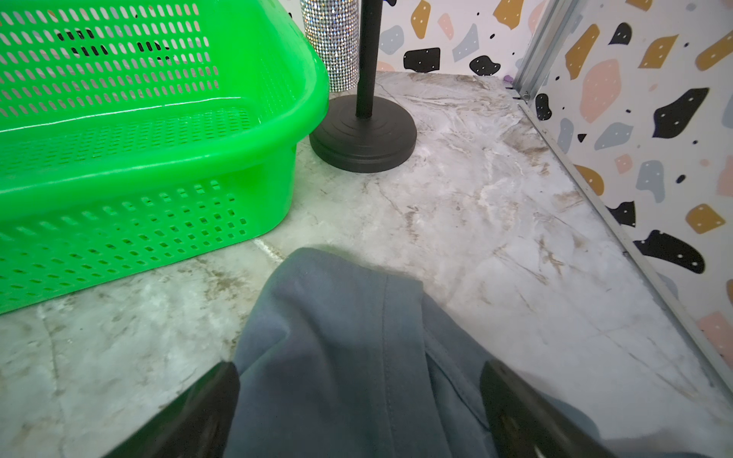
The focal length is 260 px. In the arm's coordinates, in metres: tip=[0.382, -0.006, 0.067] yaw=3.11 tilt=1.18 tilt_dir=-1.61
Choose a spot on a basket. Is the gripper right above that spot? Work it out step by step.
Basket: pixel (161, 105)
Spot straight below the gripper: (358, 401)
Offset right in the picture ≈ -0.218 m
Offset up in the picture ≈ 0.245 m
Picture right, in the arm's axes = (cos(yaw), sin(yaw)) = (cos(3.11), sin(3.11)) = (-1.000, 0.032)
Picture up, in the arm's axes = (-sin(yaw), cos(yaw)) = (-0.032, -1.000)
Move = offset right × picture right + offset up × picture up = -0.218 × (-1.000, 0.032) + 0.245 × (-0.032, -1.000) = (0.210, -0.252) m
Goal = tip + move = (0.382, -0.006) + (0.210, -0.252) = (0.592, -0.258) m
Length of the move = √(0.210² + (-0.252)²) = 0.328 m
Lined up (within 0.02 m)? 0.328 ≥ 0.02, so no
